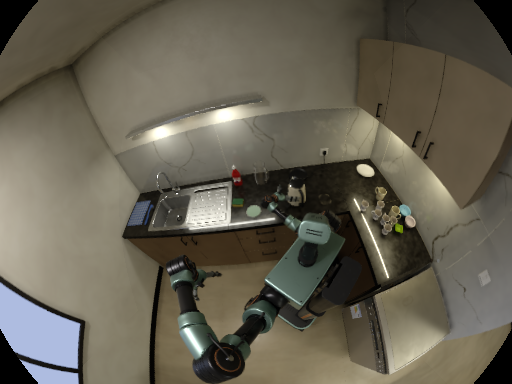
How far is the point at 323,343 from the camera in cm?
118.6

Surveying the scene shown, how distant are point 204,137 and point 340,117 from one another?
1.23m

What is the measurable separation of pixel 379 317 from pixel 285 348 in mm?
1051

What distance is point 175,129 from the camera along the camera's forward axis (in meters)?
1.35

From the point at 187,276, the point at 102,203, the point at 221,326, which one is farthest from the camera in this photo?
the point at 221,326

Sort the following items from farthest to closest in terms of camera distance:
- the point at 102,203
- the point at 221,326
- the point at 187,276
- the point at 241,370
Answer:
the point at 221,326 > the point at 102,203 > the point at 187,276 > the point at 241,370

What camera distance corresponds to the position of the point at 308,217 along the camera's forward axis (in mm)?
446

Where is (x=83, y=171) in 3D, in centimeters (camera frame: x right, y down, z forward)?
(-153.2, -18.2, 100.5)

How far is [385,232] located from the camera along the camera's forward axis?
3.432 ft

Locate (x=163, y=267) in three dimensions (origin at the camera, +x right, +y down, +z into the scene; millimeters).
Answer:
(-1279, 1044, 2030)

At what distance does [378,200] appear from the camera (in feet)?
4.20

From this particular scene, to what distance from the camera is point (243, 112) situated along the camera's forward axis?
1309mm

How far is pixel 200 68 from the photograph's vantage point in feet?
3.32

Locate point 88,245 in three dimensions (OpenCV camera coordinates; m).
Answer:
(-1.441, 0.460, 0.959)

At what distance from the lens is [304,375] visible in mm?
970

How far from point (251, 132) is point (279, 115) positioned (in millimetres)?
280

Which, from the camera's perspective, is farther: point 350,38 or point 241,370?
point 350,38

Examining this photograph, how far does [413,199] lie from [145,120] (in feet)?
7.91

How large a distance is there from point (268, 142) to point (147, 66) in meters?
1.24

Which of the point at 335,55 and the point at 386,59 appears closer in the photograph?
the point at 386,59

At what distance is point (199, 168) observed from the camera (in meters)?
1.68

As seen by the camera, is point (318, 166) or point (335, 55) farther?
point (318, 166)

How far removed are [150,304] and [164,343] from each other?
0.52m
